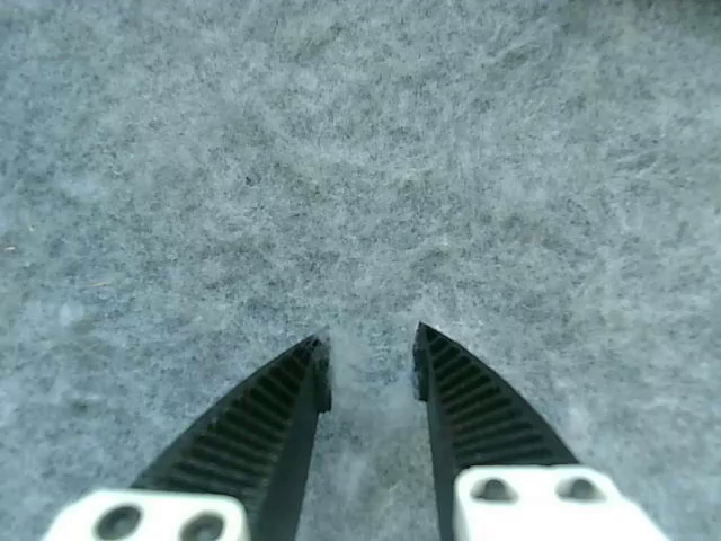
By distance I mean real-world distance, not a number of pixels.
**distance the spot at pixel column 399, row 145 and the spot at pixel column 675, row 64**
about 74 mm

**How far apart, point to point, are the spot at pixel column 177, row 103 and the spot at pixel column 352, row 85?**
about 47 mm

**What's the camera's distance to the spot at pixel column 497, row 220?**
about 130 mm

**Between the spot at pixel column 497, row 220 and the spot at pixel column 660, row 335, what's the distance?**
about 48 mm

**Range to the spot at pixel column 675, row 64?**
about 132 mm

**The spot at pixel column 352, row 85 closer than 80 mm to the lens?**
no

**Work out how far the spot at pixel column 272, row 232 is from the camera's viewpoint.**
about 133 mm

